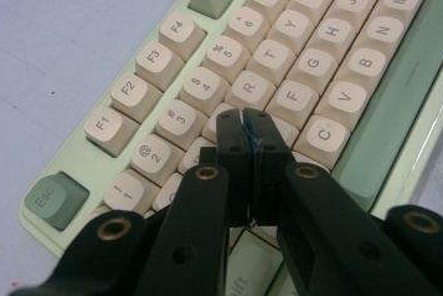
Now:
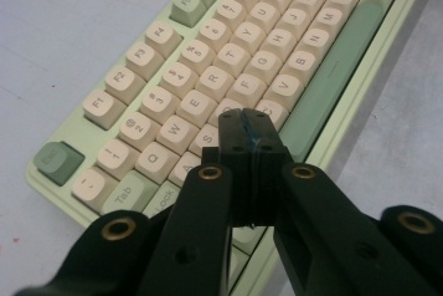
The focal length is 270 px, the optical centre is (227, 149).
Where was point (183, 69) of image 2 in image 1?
[209, 75]
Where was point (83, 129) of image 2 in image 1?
[86, 156]
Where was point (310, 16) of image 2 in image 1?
[373, 0]
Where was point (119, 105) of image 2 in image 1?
[130, 124]
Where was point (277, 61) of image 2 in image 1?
[333, 63]
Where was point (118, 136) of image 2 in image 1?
[130, 166]
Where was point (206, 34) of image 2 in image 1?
[237, 28]
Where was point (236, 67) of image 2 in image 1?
[278, 72]
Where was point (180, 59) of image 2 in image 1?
[205, 62]
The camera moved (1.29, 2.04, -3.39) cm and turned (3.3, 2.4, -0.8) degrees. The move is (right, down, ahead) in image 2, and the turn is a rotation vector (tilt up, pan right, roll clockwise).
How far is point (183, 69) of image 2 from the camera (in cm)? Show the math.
Same point in image 1: (209, 75)
Lens distortion: small
With the camera's turn undone = (209, 75) rotated by (-3.3, -2.4, 0.8) degrees = (199, 91)
Disparity in y = 91 − 69 = 22 px
Pixels from centre = 91 − 149 = -58 px
Depth = (focal length × move down − pixels from centre × move ahead) ÷ disparity = (270 × 2.04 − (-58) × (-3.39)) ÷ 22 = (550.8 − 196.62) ÷ 22 = 354.18 ÷ 22 = 16.1 cm
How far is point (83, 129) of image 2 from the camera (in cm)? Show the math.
Same point in image 1: (86, 156)
Lens distortion: small
With the camera's turn undone = (86, 156) rotated by (-3.3, -2.4, 0.8) degrees = (71, 170)
Disparity in y = 170 − 129 = 41 px
Pixels from centre = 170 − 149 = 21 px
Depth = (focal length × move down − pixels from centre × move ahead) ÷ disparity = (270 × 2.04 − 21 × (-3.39)) ÷ 41 = (550.8 − (-71.19)) ÷ 41 = 621.99 ÷ 41 = 15.2 cm
